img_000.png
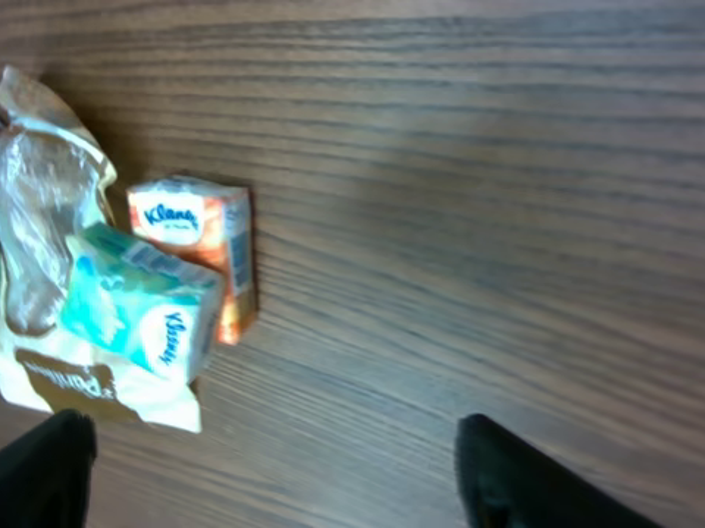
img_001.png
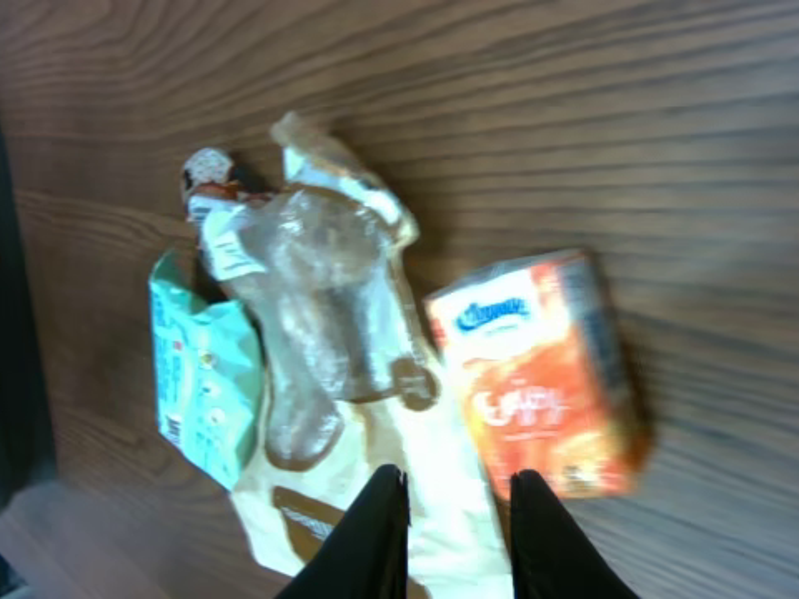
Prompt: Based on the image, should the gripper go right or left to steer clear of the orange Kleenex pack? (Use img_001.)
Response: Left

